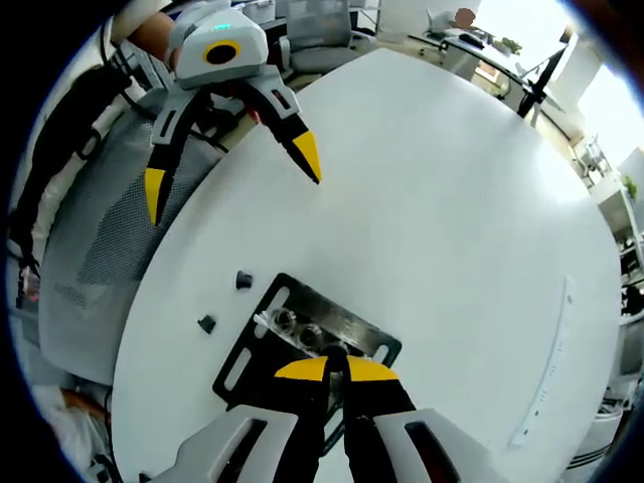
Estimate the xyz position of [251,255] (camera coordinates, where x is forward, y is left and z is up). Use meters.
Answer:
(0.217, 0.085, 0.000)

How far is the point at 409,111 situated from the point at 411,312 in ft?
1.051

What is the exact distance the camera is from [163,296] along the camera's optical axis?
0.203 metres

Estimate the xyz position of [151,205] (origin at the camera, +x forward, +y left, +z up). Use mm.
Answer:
(132, 155, 43)

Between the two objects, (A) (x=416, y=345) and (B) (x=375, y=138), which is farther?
(B) (x=375, y=138)

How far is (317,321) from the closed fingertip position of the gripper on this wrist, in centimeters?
3.5

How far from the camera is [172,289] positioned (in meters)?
0.206

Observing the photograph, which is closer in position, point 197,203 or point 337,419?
point 337,419

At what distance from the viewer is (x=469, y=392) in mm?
169

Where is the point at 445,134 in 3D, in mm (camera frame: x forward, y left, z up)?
(272, -187, 198)

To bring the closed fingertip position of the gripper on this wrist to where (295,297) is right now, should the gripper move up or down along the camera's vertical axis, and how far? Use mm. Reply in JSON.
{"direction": "up", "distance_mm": 29}

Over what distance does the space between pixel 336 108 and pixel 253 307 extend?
31.3cm

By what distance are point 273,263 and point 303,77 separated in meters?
1.945

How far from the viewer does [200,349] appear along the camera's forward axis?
0.188 meters

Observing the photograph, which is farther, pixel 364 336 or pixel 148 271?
pixel 148 271

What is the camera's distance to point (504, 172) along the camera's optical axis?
25.5 cm

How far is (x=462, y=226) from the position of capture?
0.739 ft

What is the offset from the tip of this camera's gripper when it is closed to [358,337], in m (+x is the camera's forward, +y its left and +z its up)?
(0.027, -0.017, -0.001)

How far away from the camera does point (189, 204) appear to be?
9.33 inches

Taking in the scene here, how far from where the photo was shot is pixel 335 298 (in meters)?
0.204

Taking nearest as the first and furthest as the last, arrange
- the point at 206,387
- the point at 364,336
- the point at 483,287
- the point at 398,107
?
the point at 364,336 < the point at 206,387 < the point at 483,287 < the point at 398,107

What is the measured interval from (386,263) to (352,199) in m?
0.081

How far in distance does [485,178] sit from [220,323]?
0.404 meters

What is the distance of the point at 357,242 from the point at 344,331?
0.325 feet

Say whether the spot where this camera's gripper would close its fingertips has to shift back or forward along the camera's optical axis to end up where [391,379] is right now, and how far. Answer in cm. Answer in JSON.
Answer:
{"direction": "back", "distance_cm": 4.9}

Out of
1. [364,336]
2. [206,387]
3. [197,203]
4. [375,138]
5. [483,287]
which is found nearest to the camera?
[364,336]

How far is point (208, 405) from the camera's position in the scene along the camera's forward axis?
0.554 feet
